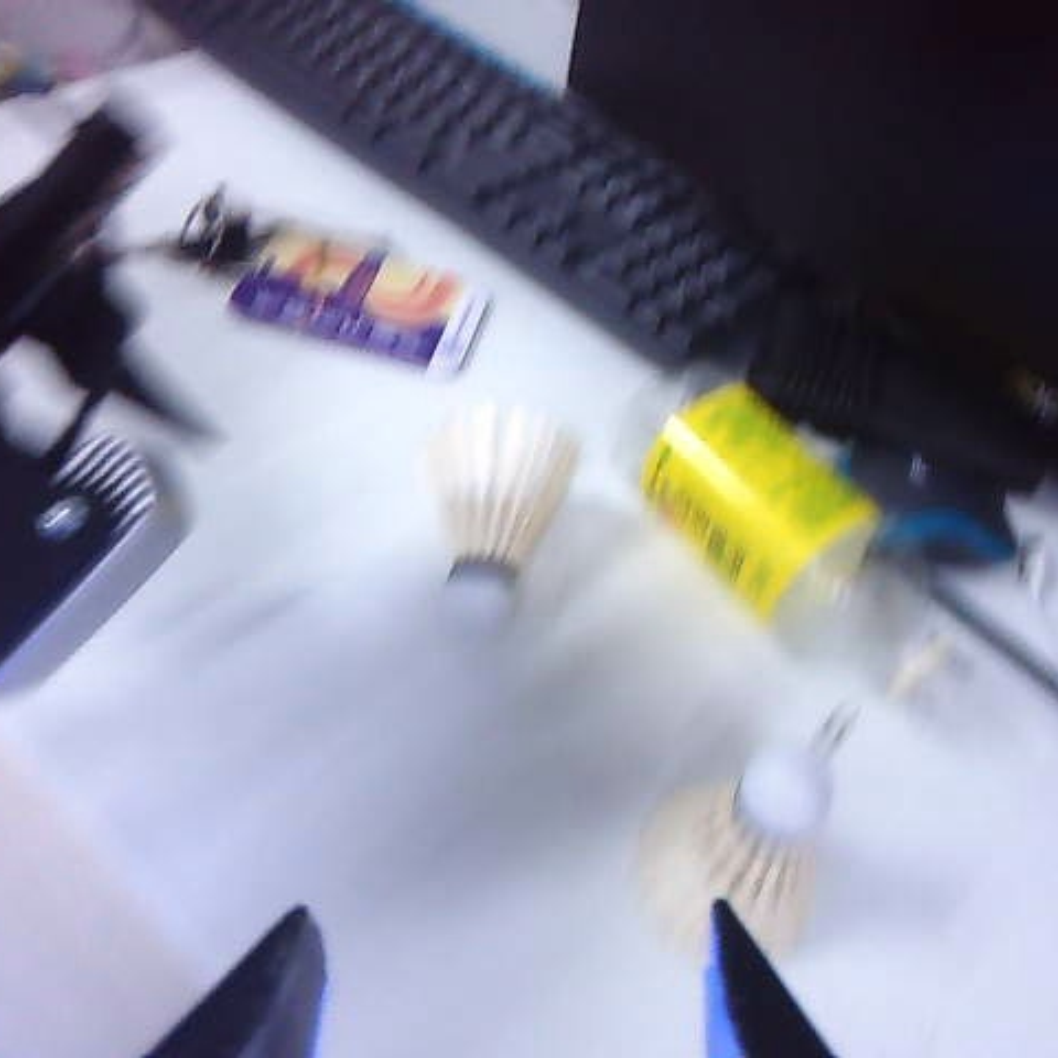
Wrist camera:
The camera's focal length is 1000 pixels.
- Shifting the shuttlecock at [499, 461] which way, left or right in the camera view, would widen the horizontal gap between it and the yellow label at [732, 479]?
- left
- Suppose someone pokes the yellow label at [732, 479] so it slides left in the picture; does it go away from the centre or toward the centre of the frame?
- toward the centre
